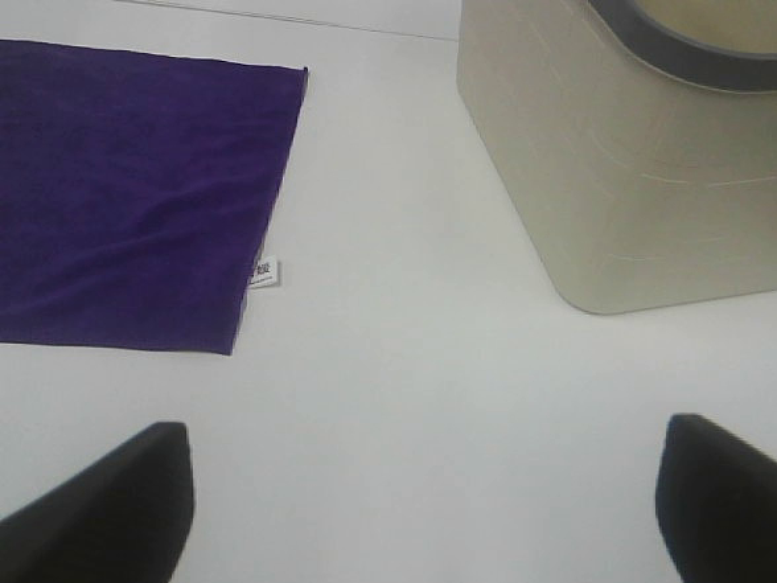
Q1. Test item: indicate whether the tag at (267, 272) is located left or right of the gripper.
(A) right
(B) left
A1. (B) left

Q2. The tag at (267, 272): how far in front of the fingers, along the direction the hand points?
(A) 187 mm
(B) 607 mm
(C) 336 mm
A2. (C) 336 mm

